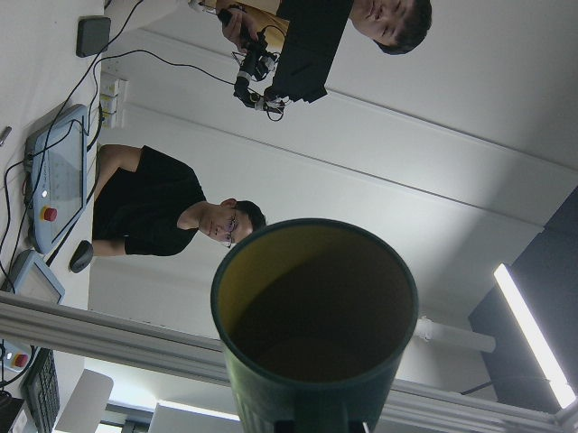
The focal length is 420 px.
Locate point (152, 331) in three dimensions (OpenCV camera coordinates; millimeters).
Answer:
(-185, 152, 566)

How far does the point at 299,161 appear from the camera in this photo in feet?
8.48

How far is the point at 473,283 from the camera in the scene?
121.87 inches

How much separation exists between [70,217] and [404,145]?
198.3 cm

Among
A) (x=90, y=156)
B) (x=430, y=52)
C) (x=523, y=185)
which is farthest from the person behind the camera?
(x=523, y=185)

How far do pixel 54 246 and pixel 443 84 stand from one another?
2.11 metres

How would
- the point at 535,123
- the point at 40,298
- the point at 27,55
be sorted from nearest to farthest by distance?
1. the point at 27,55
2. the point at 40,298
3. the point at 535,123

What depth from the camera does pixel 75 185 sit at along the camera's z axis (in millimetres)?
1024

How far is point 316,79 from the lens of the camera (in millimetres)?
984

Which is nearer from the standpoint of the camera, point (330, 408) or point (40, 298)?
point (330, 408)

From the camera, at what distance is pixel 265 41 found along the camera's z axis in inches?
44.71

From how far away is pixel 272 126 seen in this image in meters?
2.47

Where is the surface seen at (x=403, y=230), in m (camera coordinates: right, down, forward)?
(0.771, 0.078, 2.848)

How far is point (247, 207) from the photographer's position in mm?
1761

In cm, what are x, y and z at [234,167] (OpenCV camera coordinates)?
(-34.1, -32.0, 260.0)

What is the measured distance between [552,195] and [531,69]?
86.7 centimetres

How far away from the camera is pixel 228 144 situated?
252.4cm

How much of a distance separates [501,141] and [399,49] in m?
1.44

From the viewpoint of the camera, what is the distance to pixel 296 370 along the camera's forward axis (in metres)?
0.20

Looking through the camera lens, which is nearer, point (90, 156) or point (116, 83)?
point (90, 156)

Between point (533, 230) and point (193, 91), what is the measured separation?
7.827ft

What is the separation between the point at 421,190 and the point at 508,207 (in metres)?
0.61

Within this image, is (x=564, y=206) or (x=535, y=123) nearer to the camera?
(x=535, y=123)
